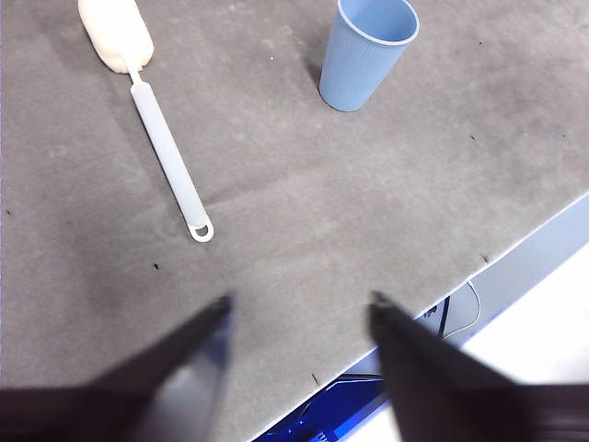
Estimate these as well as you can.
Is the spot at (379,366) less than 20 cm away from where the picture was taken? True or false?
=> True
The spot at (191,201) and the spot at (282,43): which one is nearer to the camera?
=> The spot at (191,201)
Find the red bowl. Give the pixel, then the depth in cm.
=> I can't answer that: there isn't a red bowl in the photo.
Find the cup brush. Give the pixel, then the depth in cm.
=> (156,129), 38.0 cm
